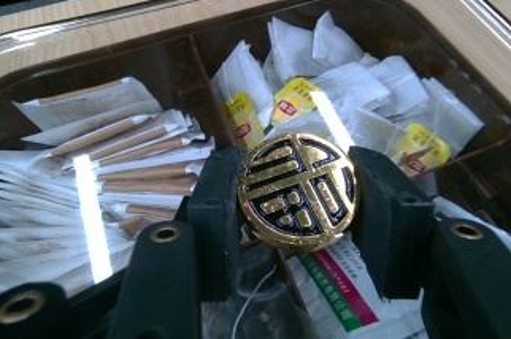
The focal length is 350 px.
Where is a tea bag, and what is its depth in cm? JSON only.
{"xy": [53, 111], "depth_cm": 18.3}
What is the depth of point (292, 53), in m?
0.206
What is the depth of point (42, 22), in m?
0.295
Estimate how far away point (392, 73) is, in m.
0.195
